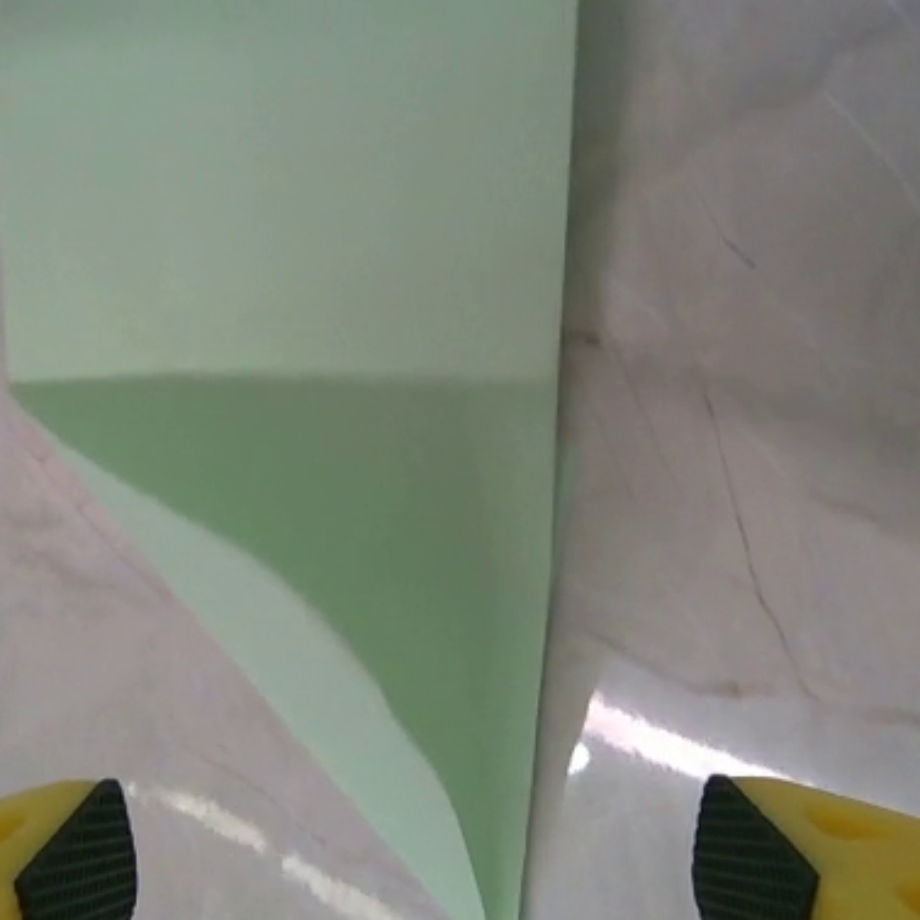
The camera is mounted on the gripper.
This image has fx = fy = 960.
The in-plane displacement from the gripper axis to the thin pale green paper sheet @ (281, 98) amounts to 21 millimeters to the left and 58 millimeters up.
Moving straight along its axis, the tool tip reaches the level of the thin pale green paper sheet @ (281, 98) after 101 millimeters.
